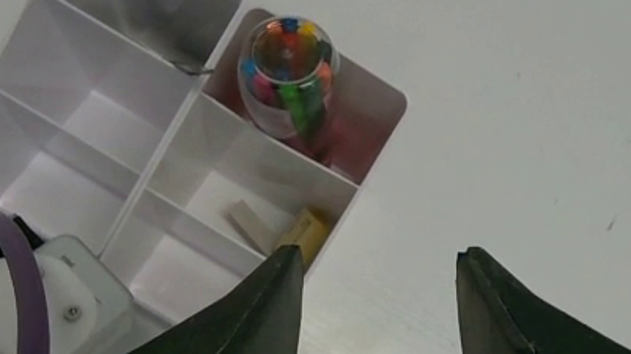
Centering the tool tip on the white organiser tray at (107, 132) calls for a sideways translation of 179mm left.
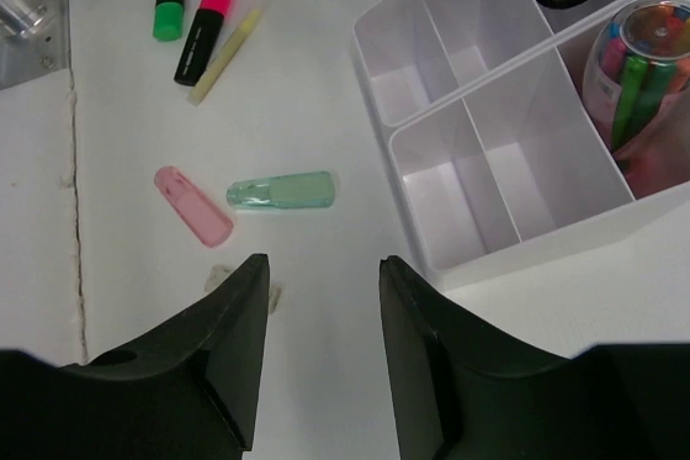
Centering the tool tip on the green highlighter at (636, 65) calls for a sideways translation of 135mm right.
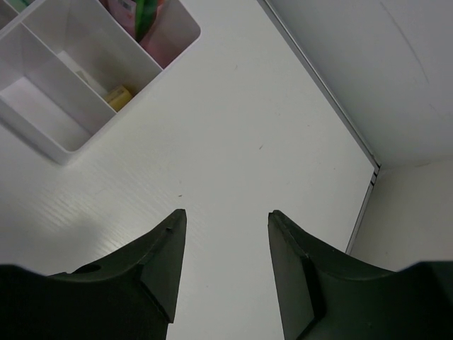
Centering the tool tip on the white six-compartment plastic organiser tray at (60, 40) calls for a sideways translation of 166mm left.
